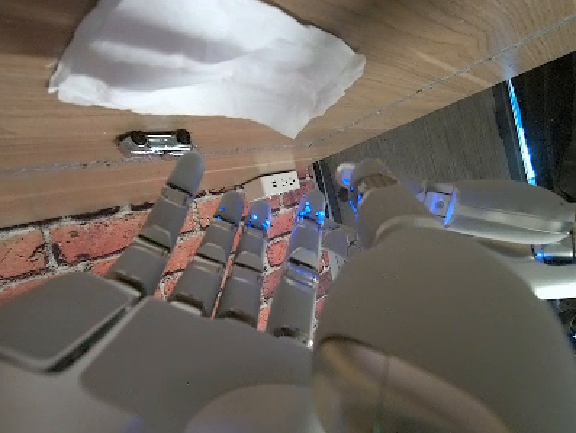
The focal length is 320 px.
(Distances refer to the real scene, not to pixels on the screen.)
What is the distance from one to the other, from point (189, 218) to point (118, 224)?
15.4cm

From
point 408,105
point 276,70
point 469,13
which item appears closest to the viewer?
point 276,70

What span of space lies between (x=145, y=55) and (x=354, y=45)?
0.504ft

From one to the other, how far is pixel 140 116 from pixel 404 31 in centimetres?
21.1

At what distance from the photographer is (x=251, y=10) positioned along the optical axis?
0.17 metres

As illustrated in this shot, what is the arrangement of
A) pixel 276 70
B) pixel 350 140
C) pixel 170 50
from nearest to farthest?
pixel 170 50 < pixel 276 70 < pixel 350 140

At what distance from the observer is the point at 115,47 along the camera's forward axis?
0.16m

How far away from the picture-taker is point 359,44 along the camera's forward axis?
0.838 feet

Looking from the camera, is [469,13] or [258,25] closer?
[258,25]

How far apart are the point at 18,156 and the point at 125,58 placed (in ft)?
0.49

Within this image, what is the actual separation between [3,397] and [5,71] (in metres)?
0.17

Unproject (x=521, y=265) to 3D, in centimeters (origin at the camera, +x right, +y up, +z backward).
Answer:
(13.6, -2.7, -19.7)

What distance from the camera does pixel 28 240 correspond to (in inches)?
18.66

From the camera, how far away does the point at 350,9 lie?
0.676ft

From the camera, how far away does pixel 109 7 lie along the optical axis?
13.9 centimetres

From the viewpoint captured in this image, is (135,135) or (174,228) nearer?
(174,228)

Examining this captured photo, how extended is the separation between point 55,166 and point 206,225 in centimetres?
45.0

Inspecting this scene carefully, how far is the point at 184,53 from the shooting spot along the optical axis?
186 mm

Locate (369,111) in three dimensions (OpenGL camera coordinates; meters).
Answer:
(0.113, 0.136, -0.480)

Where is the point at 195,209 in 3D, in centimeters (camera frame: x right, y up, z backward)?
(-21.1, 1.2, -71.5)

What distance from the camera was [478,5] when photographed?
261mm

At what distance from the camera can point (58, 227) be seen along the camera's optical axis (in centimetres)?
51.0

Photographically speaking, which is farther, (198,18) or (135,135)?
(135,135)
